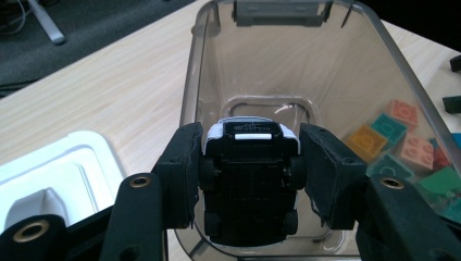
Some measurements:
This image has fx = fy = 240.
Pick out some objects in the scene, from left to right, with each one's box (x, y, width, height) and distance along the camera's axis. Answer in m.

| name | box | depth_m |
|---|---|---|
| white plastic lid | [0, 130, 124, 102] | 0.256 |
| clear plastic container | [176, 0, 285, 260] | 0.262 |
| red toy block | [386, 100, 33, 32] | 0.169 |
| red toy block | [433, 147, 17, 24] | 0.141 |

